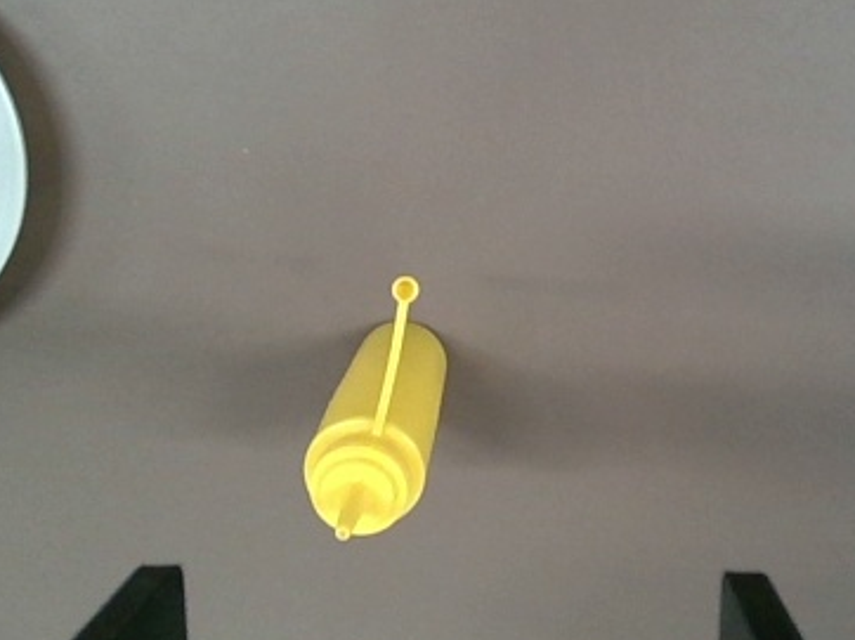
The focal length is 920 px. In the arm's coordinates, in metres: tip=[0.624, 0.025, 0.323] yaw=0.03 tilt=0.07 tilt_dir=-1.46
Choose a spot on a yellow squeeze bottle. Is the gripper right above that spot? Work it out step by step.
Yellow squeeze bottle: pixel (369, 449)
Where the gripper would land: (490, 258)
Error right in the image ≈ -0.043 m
Error up in the image ≈ -0.044 m
Image right, in the arm's axes = (cos(yaw), sin(yaw)) = (cos(0.03), sin(0.03)) = (1.000, 0.030)
Image up, in the arm's axes = (-sin(yaw), cos(yaw)) = (-0.030, 1.000)
Move = error right × image right + error up × image up = -0.043 × (1.000, 0.030) + (-0.044) × (-0.030, 1.000) = (-0.042, -0.045) m
New position = tip + move = (0.624, 0.025) + (-0.042, -0.045) = (0.582, -0.020) m
Distance to move = √((-0.042)² + (-0.045)²) = 0.062 m
Lined up (within 0.02 m)? 0.062 ≥ 0.02, so no
